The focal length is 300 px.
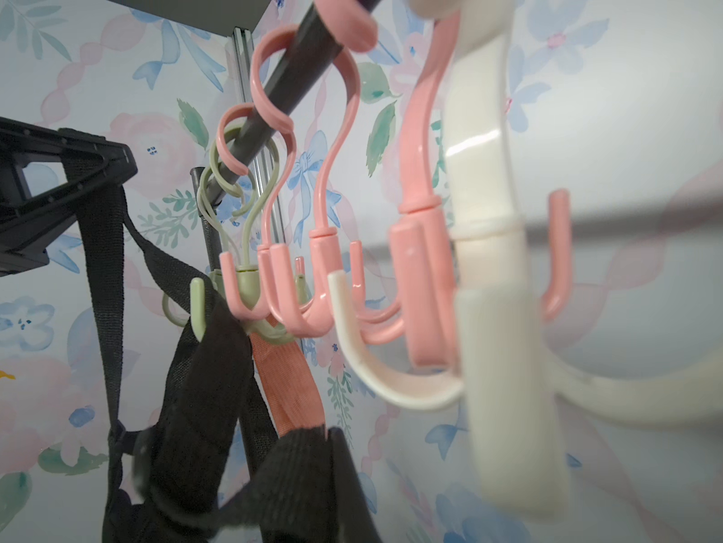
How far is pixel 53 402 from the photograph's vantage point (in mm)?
402

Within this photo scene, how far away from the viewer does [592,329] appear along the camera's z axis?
26.3cm

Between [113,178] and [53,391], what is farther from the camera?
[53,391]

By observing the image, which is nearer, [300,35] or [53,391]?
[300,35]

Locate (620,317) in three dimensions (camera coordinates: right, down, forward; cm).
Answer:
(19.3, 3.3, 24.9)

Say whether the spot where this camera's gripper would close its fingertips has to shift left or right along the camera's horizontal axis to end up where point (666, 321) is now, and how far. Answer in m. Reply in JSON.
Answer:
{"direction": "right", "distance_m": 0.218}

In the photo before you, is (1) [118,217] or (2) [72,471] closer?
(1) [118,217]

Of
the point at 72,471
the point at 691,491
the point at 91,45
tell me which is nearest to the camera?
the point at 691,491

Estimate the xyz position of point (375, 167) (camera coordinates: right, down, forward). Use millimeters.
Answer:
(16, -133, 418)

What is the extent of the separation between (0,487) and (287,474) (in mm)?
603

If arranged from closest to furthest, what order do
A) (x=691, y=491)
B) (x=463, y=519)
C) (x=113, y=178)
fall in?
(x=113, y=178) → (x=691, y=491) → (x=463, y=519)

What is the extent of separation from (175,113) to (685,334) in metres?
0.700

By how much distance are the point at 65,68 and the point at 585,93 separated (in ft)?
2.175

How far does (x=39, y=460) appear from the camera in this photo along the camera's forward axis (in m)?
0.390

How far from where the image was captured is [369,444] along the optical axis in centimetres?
50.9

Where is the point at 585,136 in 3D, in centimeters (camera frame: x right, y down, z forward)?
(17.1, -9.7, 25.2)

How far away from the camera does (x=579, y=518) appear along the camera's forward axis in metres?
0.289

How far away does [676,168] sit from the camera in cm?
22.0

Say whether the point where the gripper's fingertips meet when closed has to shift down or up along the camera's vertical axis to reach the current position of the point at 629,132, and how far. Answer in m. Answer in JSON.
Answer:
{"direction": "up", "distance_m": 0.142}

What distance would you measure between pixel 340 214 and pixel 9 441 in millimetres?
554

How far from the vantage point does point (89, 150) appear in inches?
6.29

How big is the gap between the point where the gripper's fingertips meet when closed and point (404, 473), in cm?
43.1

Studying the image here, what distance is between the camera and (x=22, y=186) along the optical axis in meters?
0.146

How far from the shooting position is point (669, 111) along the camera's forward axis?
0.219m

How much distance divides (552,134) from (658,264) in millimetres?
117

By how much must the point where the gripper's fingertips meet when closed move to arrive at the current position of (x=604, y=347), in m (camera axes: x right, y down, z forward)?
(0.198, 0.005, 0.164)

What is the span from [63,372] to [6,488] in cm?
15.1
